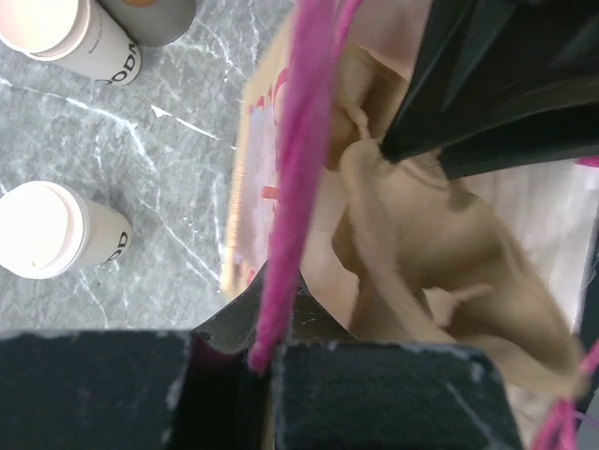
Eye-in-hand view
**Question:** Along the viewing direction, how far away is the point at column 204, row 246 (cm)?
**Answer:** The point at column 204, row 246 sits about 43.0 centimetres away.

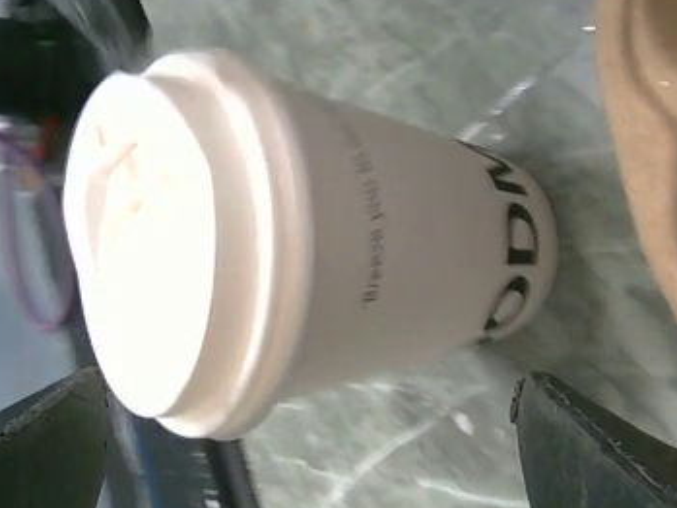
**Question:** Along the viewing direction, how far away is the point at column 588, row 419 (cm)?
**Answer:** The point at column 588, row 419 sits about 11.4 centimetres away.

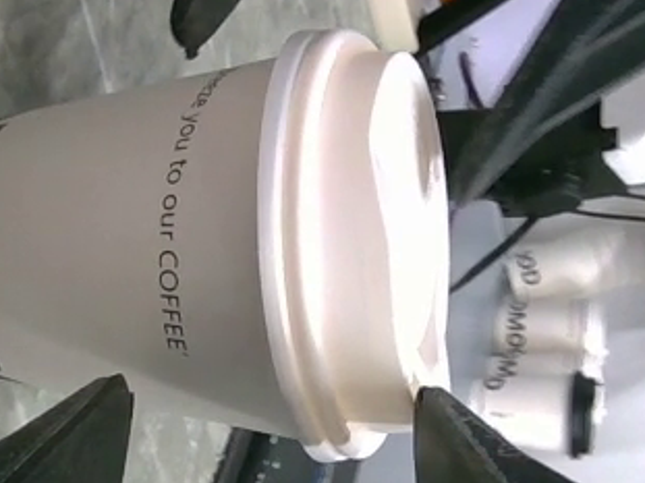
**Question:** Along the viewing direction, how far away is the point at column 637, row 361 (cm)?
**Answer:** The point at column 637, row 361 sits about 131.1 centimetres away.

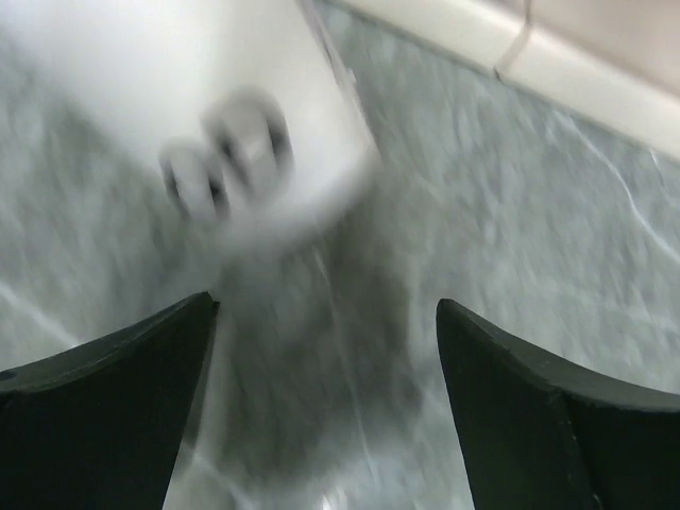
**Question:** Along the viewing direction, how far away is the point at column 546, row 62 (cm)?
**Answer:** The point at column 546, row 62 sits about 19.6 centimetres away.

